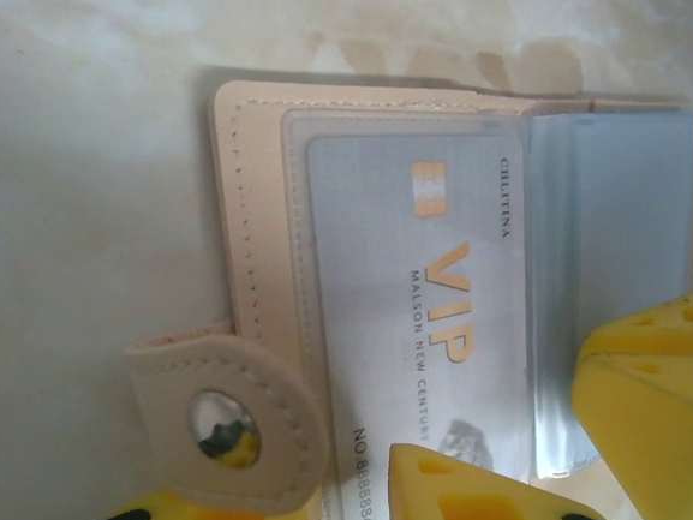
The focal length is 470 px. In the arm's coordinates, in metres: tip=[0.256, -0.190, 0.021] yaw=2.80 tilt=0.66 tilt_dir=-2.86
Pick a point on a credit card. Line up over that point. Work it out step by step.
Credit card: pixel (416, 348)
Spot straight below the gripper: (349, 460)
Gap right in the picture ≈ 0.015 m
Gap up in the picture ≈ 0.021 m
Picture right, in the arm's axes = (cos(yaw), sin(yaw)) = (cos(2.80), sin(2.80)) = (-0.942, 0.335)
Picture up, in the arm's axes = (-sin(yaw), cos(yaw)) = (-0.335, -0.942)
Move = gap right × picture right + gap up × picture up = 0.015 × (-0.942, 0.335) + 0.021 × (-0.335, -0.942) = (-0.021, -0.015) m
Goal = tip + move = (0.256, -0.190) + (-0.021, -0.015) = (0.235, -0.205) m
Distance to move = √((-0.021)² + (-0.015)²) = 0.026 m
Lined up already (within 0.02 m)? 0.026 ≥ 0.02, so no
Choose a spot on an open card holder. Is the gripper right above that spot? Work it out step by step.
Open card holder: pixel (258, 239)
Spot straight below the gripper: (349, 460)
Gap right in the picture ≈ -0.017 m
Gap up in the picture ≈ 0.044 m
Picture right, in the arm's axes = (cos(yaw), sin(yaw)) = (cos(2.80), sin(2.80)) = (-0.942, 0.335)
Picture up, in the arm's axes = (-sin(yaw), cos(yaw)) = (-0.335, -0.942)
Move = gap right × picture right + gap up × picture up = -0.017 × (-0.942, 0.335) + 0.044 × (-0.335, -0.942) = (0.001, -0.047) m
Goal = tip + move = (0.256, -0.190) + (0.001, -0.047) = (0.257, -0.237) m
Distance to move = √(0.001² + (-0.047)²) = 0.047 m
Lined up (within 0.02 m)? 0.047 ≥ 0.02, so no
